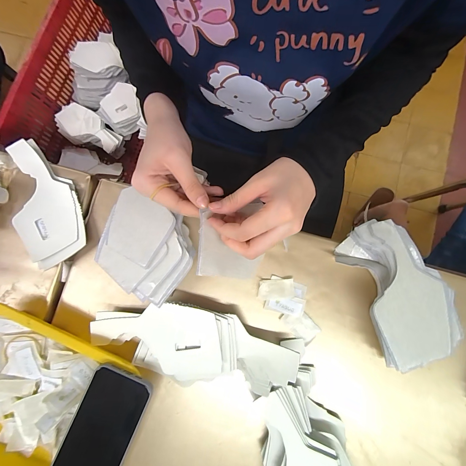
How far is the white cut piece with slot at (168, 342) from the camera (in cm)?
33.1
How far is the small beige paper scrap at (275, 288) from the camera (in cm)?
35.5
